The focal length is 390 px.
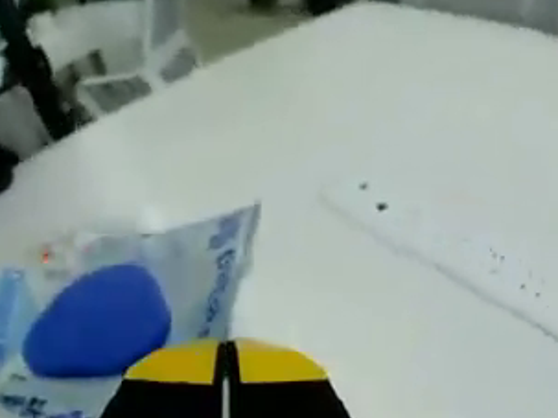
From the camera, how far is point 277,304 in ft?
0.95

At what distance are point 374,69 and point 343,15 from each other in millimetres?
345

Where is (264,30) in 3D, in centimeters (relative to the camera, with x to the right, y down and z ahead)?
(-10.5, -171.1, 348.7)

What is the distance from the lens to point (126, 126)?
58.8 centimetres

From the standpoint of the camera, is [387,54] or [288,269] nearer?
[288,269]

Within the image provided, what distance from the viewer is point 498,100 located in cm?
44.0

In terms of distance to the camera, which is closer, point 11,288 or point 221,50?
point 11,288

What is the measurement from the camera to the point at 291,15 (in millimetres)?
3722

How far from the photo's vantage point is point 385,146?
415 mm

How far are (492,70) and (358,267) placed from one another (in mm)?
414

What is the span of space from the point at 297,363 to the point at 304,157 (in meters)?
0.35

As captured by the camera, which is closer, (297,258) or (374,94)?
(297,258)

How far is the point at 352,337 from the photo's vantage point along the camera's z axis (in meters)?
0.26

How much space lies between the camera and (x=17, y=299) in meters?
0.23

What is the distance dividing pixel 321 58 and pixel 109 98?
1045 millimetres

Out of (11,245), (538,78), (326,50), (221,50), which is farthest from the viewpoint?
(221,50)

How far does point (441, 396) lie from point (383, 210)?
0.578 ft

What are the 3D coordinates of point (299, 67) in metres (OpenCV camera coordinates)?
(0.039, -0.236, 0.627)

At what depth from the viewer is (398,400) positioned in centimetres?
21.7

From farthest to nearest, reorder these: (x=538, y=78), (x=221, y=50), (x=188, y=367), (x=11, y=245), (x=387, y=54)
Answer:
(x=221, y=50), (x=387, y=54), (x=538, y=78), (x=11, y=245), (x=188, y=367)

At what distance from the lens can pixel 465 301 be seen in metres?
0.26

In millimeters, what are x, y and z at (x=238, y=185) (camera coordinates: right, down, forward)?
(-43, -26, 413)

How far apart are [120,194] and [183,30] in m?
1.41
